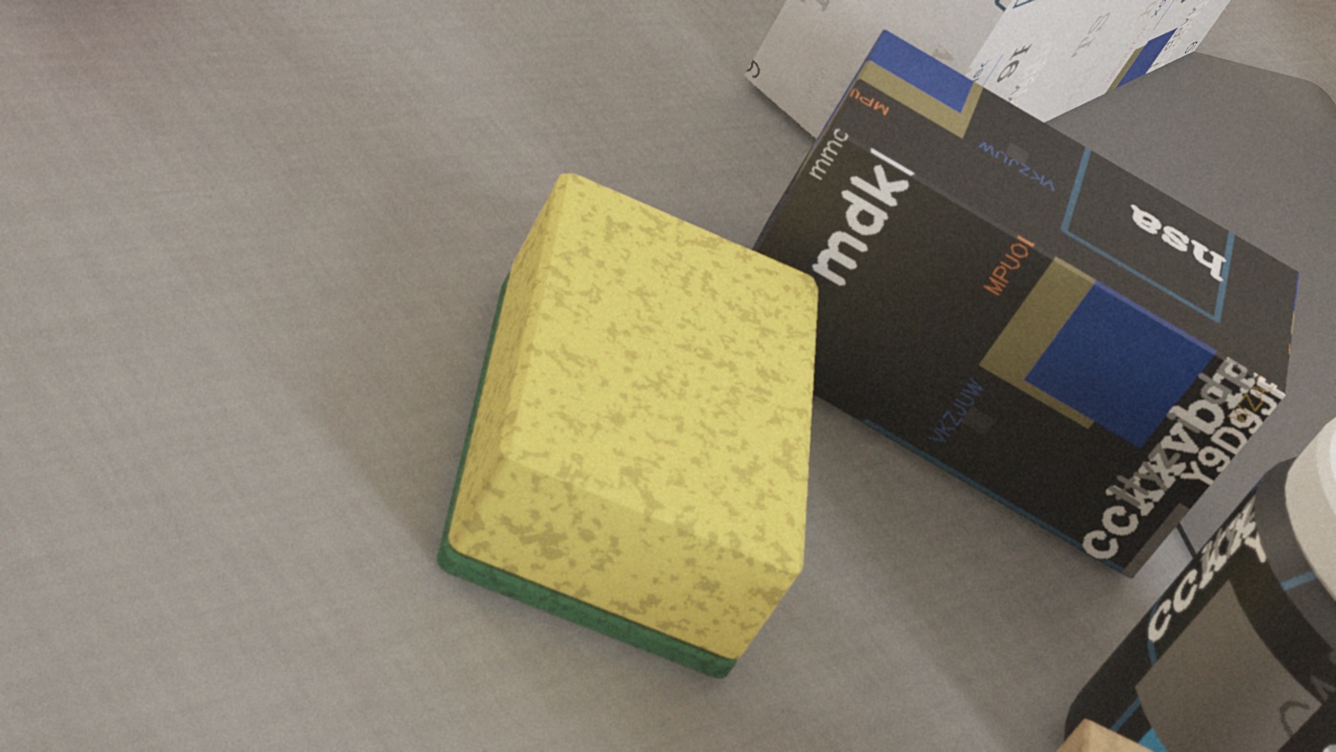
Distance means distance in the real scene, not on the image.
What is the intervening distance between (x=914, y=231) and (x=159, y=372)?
18.4 centimetres

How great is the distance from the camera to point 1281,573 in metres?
0.477

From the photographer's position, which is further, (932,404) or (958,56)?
(958,56)

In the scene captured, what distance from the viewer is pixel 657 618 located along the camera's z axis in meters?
0.497

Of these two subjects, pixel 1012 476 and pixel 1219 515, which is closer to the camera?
pixel 1012 476

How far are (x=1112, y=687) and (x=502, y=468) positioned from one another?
0.493 ft

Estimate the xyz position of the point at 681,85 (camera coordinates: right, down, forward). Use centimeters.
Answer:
(0.4, -8.6, 68.4)

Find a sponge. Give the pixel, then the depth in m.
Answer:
[639,431], 0.495 m

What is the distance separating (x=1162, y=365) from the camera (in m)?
0.564

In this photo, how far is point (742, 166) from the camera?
2.186ft

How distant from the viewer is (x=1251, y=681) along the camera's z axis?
18.98 inches

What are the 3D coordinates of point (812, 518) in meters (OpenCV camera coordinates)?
(0.035, 0.035, 0.563)

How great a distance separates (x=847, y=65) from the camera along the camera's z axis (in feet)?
2.219

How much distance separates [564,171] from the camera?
62.5cm

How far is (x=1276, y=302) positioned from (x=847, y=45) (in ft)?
0.504

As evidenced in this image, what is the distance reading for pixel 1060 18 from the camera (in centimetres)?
69.0

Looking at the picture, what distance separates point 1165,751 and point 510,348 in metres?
0.167

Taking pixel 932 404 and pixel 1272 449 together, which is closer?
pixel 932 404
